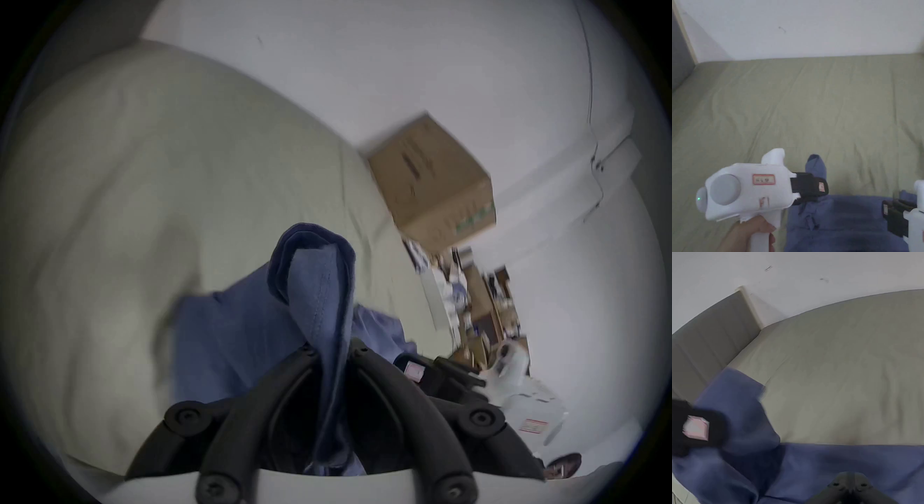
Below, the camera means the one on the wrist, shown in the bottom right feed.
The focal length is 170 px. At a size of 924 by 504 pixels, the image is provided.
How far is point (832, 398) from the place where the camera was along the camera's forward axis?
36.1 centimetres

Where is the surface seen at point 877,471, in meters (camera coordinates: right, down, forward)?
(0.104, 0.129, 0.196)

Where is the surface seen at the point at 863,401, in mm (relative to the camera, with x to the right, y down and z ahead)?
(124, 45, 312)

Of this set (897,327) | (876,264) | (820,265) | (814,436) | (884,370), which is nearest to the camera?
(814,436)

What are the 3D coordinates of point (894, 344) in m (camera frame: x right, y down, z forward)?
(0.253, -0.098, 0.414)

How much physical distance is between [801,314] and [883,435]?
103.7 cm

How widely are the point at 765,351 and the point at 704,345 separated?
406 millimetres

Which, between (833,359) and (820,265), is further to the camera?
(820,265)

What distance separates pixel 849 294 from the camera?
986mm

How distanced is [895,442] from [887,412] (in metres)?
0.06

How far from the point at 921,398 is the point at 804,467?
0.786 feet

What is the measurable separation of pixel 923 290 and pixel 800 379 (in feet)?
2.78

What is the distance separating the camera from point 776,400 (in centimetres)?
45.7

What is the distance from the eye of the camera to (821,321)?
0.82 m

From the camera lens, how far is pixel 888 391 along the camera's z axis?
0.30m

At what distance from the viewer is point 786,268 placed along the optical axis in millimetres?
1032

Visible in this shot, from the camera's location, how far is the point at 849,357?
45.4 centimetres

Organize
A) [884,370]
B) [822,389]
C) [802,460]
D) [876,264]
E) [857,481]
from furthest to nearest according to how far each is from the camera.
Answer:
[876,264]
[822,389]
[884,370]
[802,460]
[857,481]

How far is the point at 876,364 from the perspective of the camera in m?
0.38

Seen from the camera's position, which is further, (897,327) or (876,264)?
(876,264)

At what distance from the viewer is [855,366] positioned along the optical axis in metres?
0.41

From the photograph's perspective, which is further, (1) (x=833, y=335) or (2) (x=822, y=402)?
(1) (x=833, y=335)

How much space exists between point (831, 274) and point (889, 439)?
103.7cm
